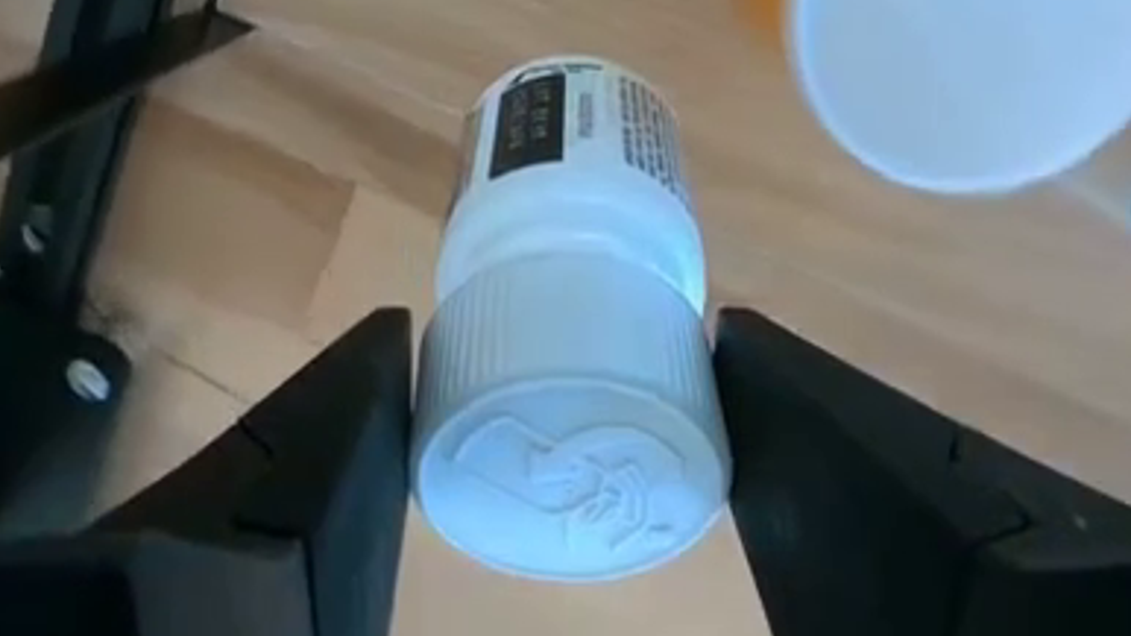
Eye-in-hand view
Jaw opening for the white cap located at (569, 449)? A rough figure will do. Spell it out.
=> thirty millimetres
